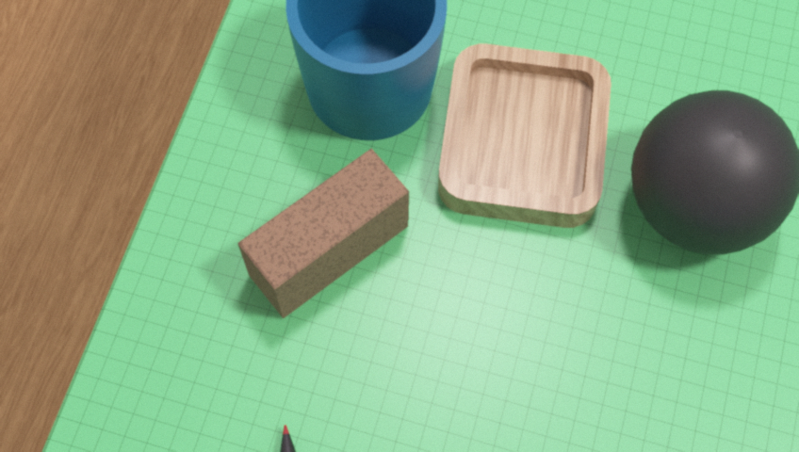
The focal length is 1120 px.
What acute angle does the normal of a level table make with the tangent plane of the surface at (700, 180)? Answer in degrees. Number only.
53
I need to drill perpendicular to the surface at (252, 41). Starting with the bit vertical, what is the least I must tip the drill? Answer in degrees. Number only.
0
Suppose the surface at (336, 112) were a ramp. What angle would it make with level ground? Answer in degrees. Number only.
86
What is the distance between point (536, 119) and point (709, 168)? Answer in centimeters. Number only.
9
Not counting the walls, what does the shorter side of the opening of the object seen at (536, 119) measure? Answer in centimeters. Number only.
5
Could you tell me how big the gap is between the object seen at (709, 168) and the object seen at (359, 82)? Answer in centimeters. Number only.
9
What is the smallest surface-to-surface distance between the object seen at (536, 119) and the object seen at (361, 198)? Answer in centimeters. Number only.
2
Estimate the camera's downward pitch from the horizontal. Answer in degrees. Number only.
67
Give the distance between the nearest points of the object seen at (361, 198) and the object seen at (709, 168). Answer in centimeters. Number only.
9
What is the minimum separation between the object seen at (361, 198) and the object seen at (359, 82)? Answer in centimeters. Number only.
2
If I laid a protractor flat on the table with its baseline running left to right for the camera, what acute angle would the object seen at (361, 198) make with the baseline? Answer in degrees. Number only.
39
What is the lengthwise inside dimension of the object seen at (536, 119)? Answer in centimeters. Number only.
6
